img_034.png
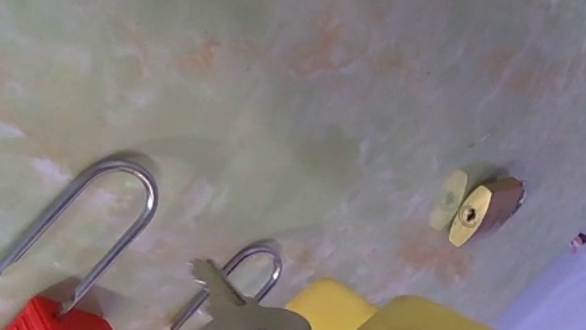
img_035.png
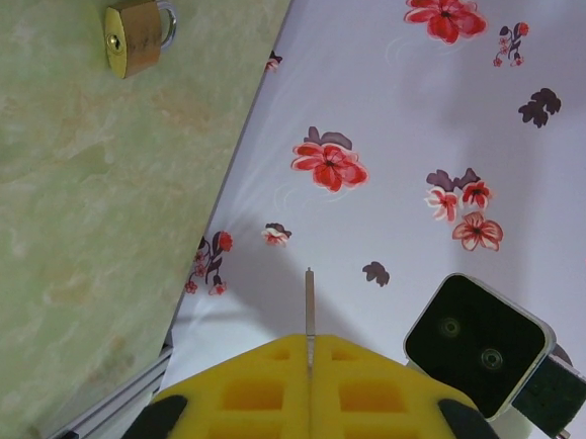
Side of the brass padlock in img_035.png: left.
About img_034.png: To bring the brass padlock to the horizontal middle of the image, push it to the left.
